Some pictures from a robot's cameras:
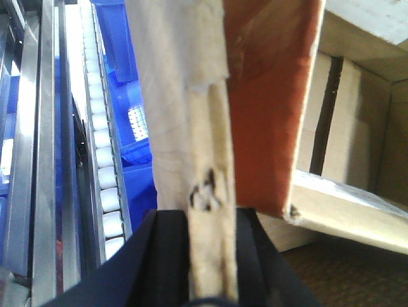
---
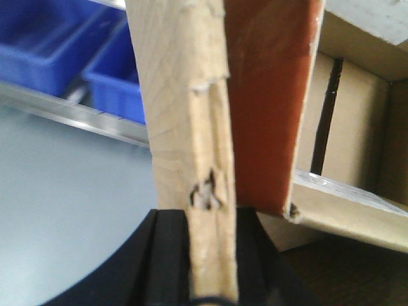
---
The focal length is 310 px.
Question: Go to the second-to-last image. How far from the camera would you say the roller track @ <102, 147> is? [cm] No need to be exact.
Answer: Looking through the camera, the roller track @ <102, 147> is about 47 cm away.

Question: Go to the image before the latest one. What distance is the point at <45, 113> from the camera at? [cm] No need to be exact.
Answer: The point at <45, 113> lies at roughly 45 cm from the camera.

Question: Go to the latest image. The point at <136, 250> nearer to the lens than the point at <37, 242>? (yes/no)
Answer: Yes

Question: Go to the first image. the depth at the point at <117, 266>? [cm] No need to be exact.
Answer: The depth at the point at <117, 266> is 8 cm.

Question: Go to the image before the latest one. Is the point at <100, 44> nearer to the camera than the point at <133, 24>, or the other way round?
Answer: In the comparison between the point at <133, 24> and the point at <100, 44>, the closer to the camera is the point at <133, 24>.

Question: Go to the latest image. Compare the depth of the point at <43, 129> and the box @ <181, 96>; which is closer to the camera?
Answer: Of the point at <43, 129> and the box @ <181, 96>, the lower depth value goes to the box @ <181, 96>.

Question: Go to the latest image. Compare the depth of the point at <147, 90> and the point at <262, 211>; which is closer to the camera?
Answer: Of the point at <147, 90> and the point at <262, 211>, the shallower in depth is the point at <262, 211>.

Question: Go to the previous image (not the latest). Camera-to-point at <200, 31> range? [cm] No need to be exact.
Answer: The image puts the point at <200, 31> at a depth of 7 cm.

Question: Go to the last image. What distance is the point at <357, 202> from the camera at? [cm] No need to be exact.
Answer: From the lens, the point at <357, 202> is about 18 cm away.

